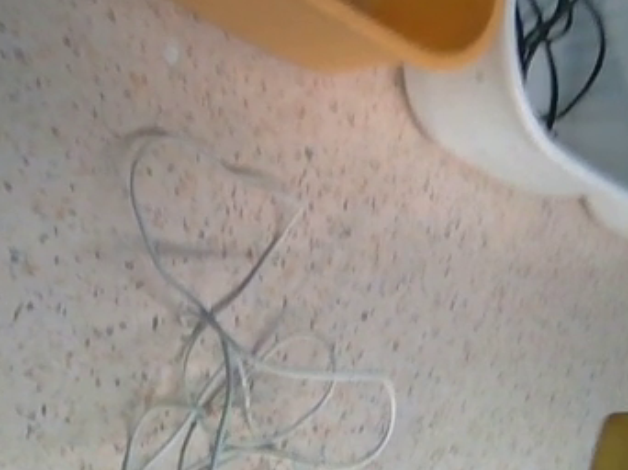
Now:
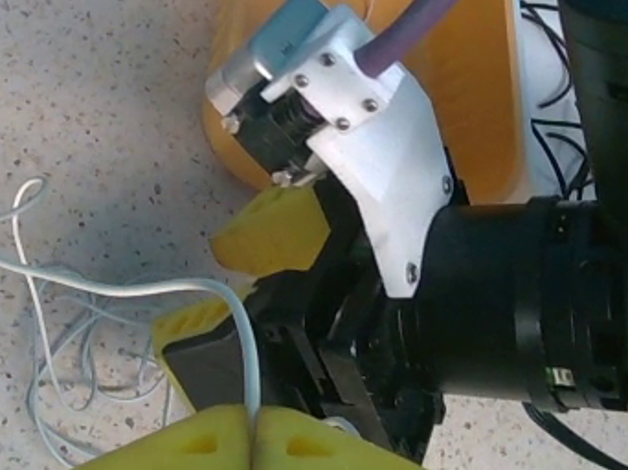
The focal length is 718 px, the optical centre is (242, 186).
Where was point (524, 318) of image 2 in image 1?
moved
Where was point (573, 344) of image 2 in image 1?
moved
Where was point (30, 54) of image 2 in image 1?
out of view
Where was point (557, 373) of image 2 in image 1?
moved
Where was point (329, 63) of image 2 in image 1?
moved
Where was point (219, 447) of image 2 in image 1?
on the gripper
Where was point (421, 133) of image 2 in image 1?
moved
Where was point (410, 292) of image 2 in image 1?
moved
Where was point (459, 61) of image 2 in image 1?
out of view
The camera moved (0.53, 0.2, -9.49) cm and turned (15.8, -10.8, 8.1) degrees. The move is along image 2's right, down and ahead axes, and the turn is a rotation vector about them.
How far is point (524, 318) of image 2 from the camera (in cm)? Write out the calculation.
Same point in image 1: it moved, so can't triangulate
Depth by eye: about 17.9 cm
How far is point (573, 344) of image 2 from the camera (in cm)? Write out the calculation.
Same point in image 1: it moved, so can't triangulate
Depth by eye: about 17.4 cm
